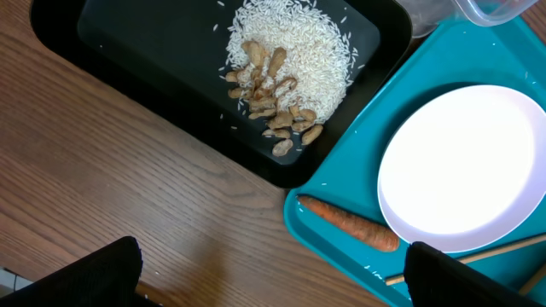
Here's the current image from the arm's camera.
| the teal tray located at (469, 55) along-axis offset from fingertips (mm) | 218 |
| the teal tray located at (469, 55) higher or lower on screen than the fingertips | higher |
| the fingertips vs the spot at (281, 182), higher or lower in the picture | lower |
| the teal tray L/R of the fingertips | right |
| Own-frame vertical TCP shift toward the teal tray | up |
